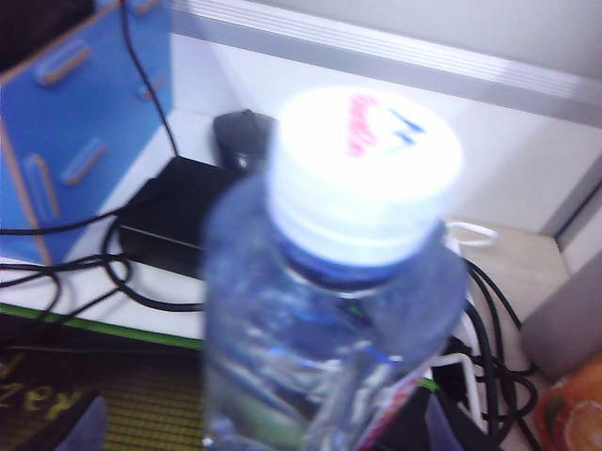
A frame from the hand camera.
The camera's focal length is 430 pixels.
Between the point at 7,25 and the point at 534,220, the lens is nearest to the point at 7,25.
The depth of the point at 559,75 exceeds that of the point at 126,287 by 102 millimeters.
A string stretched from the point at 24,130 to the point at 559,75 would measure 378 millimeters.
The estimated distance from the point at 517,120 to the point at 534,220 is 111 millimeters.
The camera depth at the point at 529,245 is 422 millimeters.
Looking through the camera, the point at 517,120 is about 368 millimeters away.
